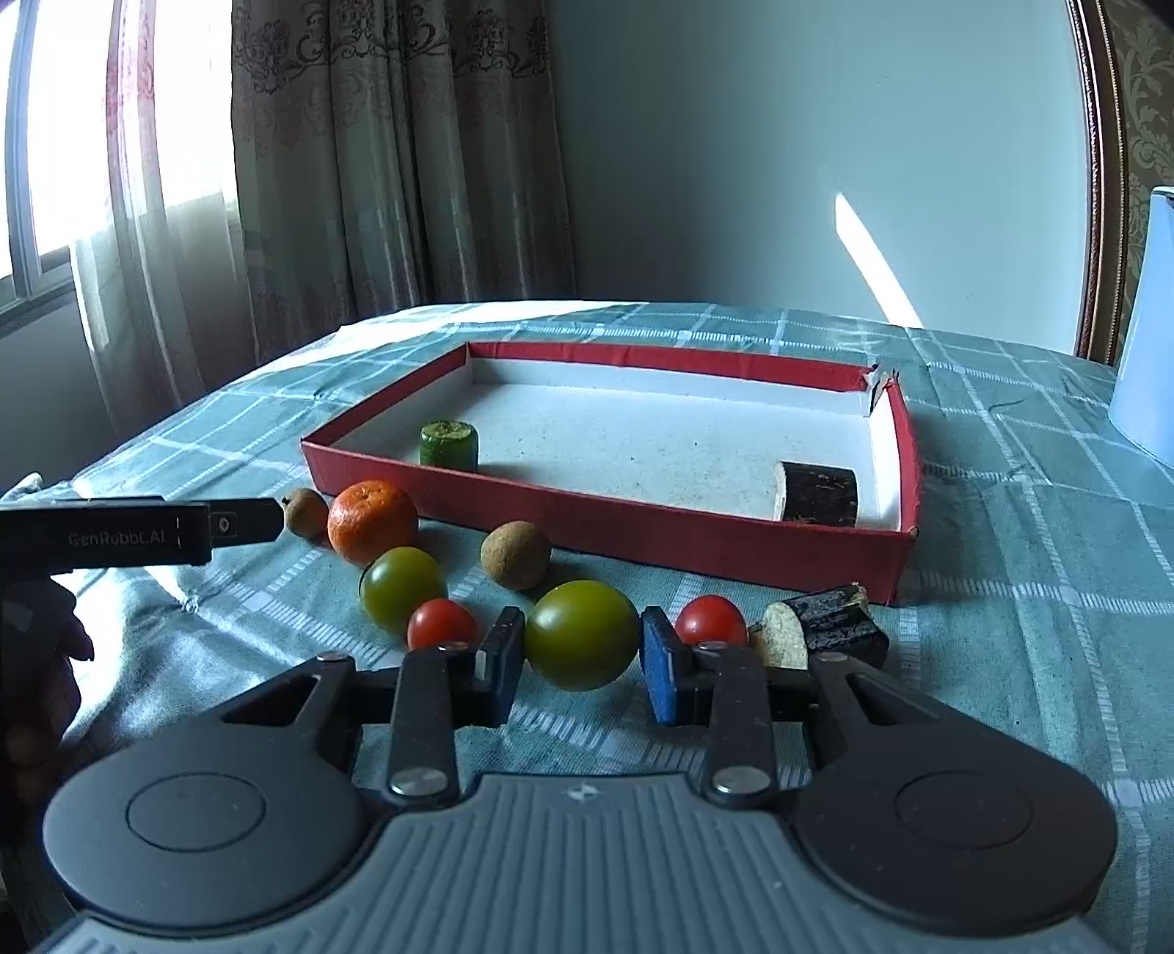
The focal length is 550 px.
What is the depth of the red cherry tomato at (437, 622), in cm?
18.6
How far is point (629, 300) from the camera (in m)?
1.293
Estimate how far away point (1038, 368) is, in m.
0.412
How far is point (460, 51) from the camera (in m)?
0.931
